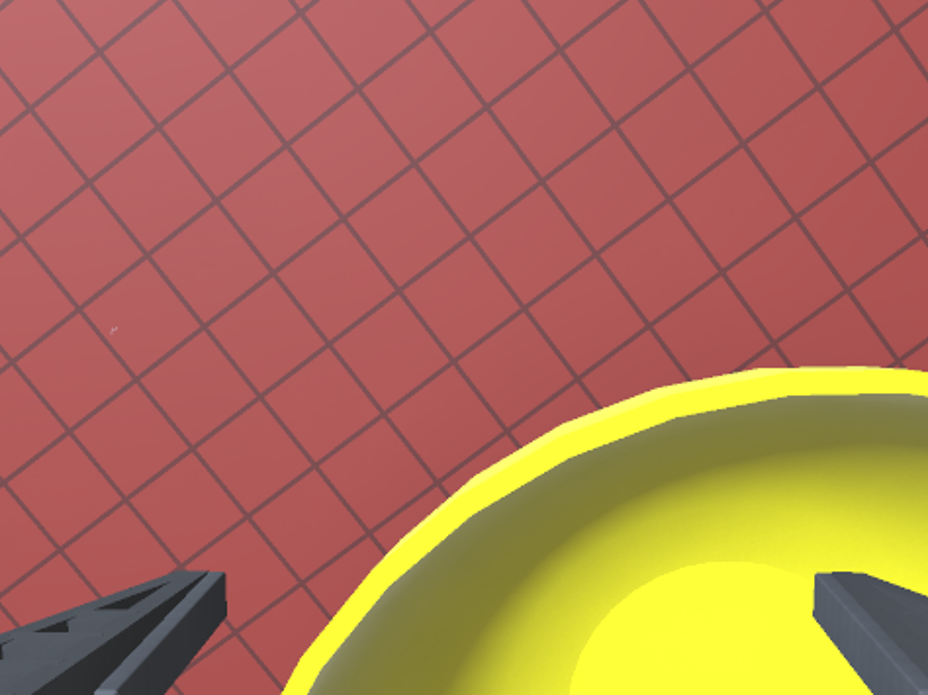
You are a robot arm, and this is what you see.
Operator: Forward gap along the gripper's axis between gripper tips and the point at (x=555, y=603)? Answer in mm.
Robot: Roughly 62 mm ahead of the tips.
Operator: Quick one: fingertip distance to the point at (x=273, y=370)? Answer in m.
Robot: It's 0.09 m.
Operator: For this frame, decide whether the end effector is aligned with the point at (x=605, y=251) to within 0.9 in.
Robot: Nope
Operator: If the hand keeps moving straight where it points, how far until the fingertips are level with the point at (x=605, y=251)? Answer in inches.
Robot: Still 3 in.
